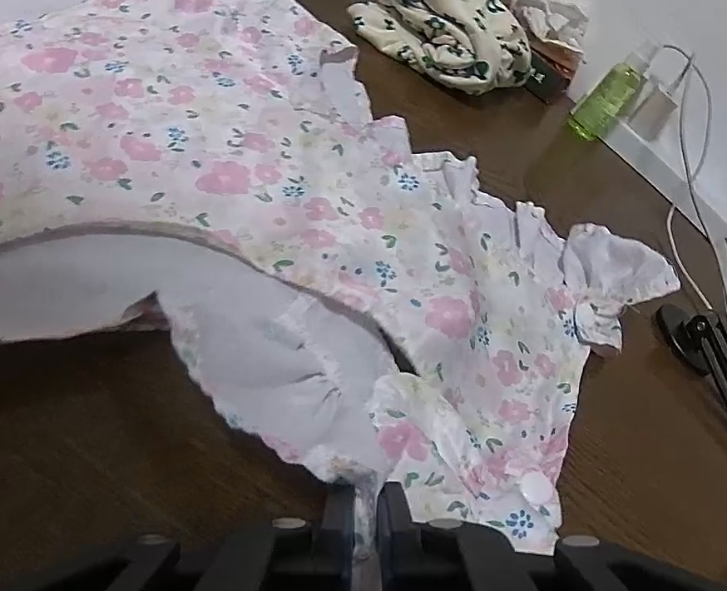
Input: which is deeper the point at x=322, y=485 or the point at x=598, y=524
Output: The more distant is the point at x=598, y=524.
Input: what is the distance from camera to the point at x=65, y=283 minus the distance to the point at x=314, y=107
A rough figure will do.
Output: Roughly -0.14 metres.
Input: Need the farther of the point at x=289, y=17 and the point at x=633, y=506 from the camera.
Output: The point at x=289, y=17 lies farther out.
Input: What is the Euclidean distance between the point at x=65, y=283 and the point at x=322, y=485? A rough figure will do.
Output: Roughly 0.11 metres in a straight line.
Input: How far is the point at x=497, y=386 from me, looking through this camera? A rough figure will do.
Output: Close to 0.26 metres.
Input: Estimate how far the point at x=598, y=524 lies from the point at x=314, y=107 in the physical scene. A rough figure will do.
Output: That's roughly 0.26 metres.
